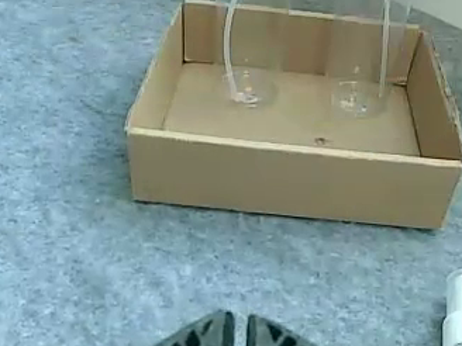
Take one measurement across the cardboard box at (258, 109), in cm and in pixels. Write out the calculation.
Actual size ≈ 15.8 cm
Edge pixels: (137, 97), (460, 131)
Apparent size = √((460 - 137)² + (131 - 97)²) = 325 px
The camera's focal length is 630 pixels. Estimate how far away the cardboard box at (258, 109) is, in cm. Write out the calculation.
Depth = focal length · actual size / apparent size = 630 · 15.8 / 325 = 30.6 cm
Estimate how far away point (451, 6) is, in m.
0.508
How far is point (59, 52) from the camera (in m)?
0.414
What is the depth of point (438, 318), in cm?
27.1
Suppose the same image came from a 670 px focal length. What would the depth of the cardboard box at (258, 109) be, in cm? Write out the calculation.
Depth = focal length · actual size / apparent size = 670 · 15.8 / 325 = 32.6 cm
